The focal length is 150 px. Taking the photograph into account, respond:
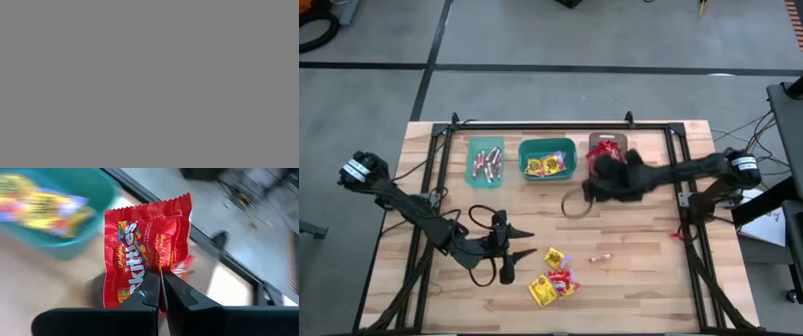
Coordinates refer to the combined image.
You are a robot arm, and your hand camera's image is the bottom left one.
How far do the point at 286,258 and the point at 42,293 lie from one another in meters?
3.018

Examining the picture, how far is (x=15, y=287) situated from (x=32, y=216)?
105 mm

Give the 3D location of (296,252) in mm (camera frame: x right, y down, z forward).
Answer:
(2422, 26, 2473)

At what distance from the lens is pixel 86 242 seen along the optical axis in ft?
0.820

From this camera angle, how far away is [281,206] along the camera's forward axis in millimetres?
3041

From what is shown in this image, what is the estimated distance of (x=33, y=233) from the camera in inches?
9.07

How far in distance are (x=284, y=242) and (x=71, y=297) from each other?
3253 mm

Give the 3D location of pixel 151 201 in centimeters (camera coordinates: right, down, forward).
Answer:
(0.7, -11.7, 35.8)

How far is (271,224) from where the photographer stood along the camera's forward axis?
8.452 ft

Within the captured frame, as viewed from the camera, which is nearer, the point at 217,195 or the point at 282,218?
the point at 217,195

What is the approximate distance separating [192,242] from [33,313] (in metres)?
0.269

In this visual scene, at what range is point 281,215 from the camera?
290.2cm

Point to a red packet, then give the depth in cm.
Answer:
[147,247], 10.7 cm

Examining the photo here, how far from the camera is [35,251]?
0.753ft

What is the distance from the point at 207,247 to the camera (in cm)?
28.8

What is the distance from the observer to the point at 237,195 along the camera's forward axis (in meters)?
2.471

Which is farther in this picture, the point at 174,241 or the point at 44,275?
the point at 44,275

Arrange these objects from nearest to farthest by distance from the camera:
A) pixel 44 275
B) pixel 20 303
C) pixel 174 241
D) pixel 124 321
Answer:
1. pixel 124 321
2. pixel 174 241
3. pixel 20 303
4. pixel 44 275
